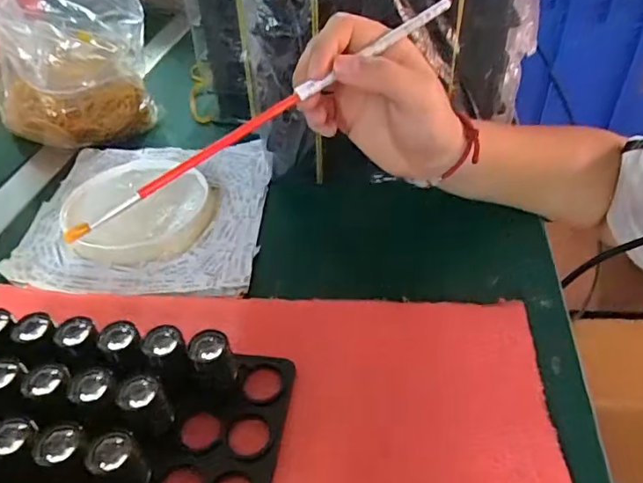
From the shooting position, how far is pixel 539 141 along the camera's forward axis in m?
0.395

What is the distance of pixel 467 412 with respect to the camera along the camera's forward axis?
11.38 inches

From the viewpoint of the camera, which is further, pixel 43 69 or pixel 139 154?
pixel 139 154

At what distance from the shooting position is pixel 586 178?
0.400m

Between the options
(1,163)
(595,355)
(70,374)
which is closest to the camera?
(70,374)

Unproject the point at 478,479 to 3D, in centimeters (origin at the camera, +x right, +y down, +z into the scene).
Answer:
(7.6, 11.6, 26.0)

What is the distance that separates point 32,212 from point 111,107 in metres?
0.130

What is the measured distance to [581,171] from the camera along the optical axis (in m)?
0.397

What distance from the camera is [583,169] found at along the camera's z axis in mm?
398

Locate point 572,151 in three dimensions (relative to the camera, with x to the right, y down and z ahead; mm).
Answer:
(190, -68, 400)

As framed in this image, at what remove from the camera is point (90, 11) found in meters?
0.524

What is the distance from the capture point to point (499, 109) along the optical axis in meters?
0.402

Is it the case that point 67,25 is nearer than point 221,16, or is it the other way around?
point 221,16

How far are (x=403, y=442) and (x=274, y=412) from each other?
0.073 m

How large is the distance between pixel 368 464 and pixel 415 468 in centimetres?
2.4

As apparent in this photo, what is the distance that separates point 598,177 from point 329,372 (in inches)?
10.19

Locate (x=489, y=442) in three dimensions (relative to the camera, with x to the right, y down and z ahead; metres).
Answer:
(0.086, 0.103, 0.274)

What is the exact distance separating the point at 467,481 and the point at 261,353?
13.4 centimetres

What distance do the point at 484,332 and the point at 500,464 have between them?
82 mm

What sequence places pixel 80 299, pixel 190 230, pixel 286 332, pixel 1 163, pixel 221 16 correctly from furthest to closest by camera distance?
1. pixel 1 163
2. pixel 221 16
3. pixel 190 230
4. pixel 80 299
5. pixel 286 332

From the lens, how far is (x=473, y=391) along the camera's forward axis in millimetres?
298

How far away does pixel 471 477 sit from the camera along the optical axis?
26.1cm
